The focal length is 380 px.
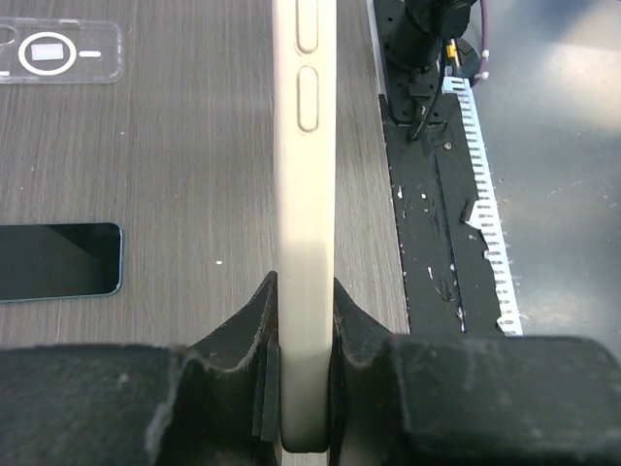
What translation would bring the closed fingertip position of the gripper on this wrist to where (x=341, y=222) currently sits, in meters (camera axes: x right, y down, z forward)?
(0.035, -0.031, 0.260)

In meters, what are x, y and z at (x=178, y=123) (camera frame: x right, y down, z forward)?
(-0.144, -0.120, 0.410)

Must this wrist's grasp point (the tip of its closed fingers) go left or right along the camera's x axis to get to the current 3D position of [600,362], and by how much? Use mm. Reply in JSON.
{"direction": "right", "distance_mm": 29}

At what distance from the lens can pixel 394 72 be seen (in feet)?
1.52

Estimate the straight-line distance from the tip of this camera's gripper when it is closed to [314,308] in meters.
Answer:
0.07

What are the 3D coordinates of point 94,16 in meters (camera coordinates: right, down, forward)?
(-0.248, -0.249, 0.430)

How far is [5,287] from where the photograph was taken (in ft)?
1.09

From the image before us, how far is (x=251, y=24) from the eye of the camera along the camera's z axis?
0.46 metres

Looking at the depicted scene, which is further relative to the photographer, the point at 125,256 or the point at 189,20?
the point at 189,20

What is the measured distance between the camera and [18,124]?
0.38 m

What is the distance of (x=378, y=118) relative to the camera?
1.491 ft

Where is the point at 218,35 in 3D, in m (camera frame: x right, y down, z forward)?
(-0.110, -0.238, 0.451)

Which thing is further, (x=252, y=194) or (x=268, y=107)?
(x=268, y=107)

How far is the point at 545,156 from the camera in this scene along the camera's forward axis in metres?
0.48

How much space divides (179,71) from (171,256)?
21.5 centimetres

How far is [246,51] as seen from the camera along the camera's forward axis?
450mm

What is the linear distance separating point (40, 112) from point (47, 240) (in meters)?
0.14

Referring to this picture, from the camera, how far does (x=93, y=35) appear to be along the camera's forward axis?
42.3cm

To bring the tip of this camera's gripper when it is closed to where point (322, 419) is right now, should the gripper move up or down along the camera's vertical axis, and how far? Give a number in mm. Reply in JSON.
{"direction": "down", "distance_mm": 22}

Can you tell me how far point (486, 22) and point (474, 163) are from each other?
211mm

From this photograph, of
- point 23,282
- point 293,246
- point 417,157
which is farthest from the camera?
point 417,157

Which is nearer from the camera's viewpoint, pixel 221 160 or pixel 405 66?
pixel 221 160

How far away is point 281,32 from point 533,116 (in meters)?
0.53

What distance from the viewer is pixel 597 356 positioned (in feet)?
0.11

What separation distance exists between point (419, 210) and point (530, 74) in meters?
0.27

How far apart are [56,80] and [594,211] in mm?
639

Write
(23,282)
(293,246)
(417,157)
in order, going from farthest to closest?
(417,157)
(23,282)
(293,246)
